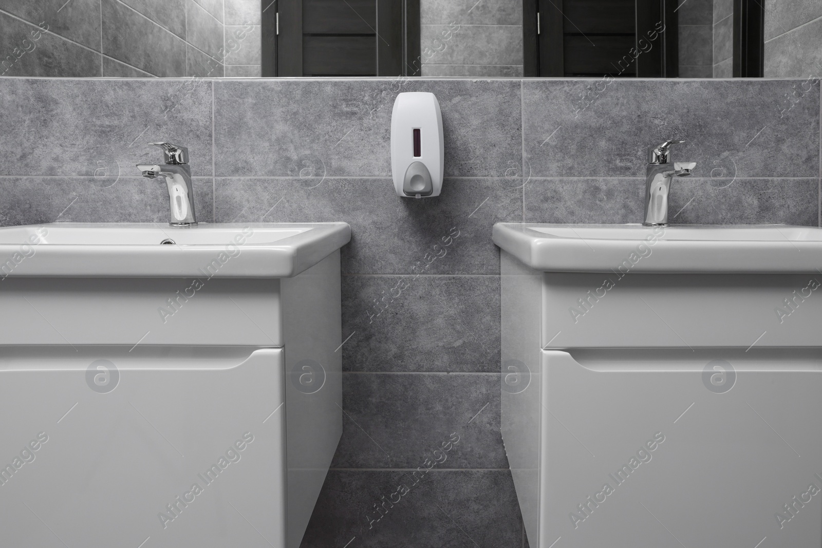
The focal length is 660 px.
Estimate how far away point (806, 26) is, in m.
1.30
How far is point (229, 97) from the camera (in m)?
1.29
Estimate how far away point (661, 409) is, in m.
0.86
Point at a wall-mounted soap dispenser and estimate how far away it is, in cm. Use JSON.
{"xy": [417, 145], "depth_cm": 121.0}
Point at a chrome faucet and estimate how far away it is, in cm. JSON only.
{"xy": [661, 182], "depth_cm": 122.1}
